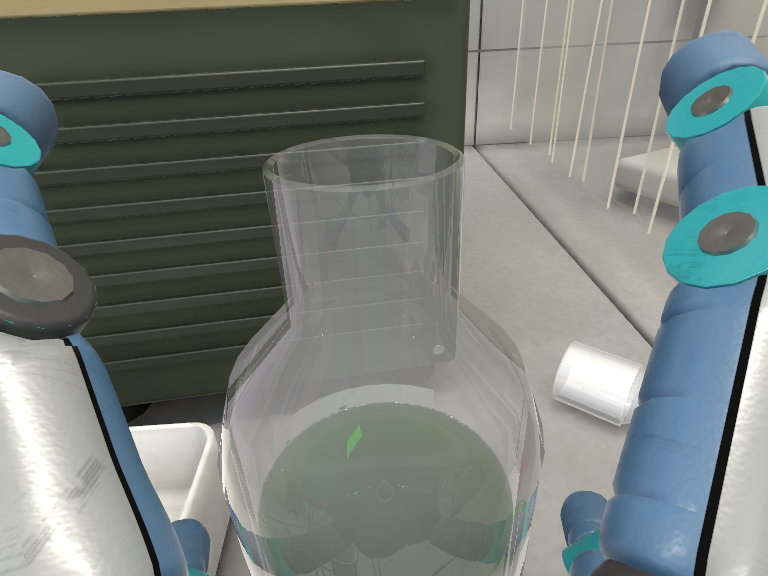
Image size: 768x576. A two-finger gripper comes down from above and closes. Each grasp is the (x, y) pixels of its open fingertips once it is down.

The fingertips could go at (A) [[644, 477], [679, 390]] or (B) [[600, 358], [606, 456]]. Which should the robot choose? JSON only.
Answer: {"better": "B", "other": "misses"}

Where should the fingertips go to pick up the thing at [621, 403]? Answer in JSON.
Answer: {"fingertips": [[527, 383], [658, 433]]}

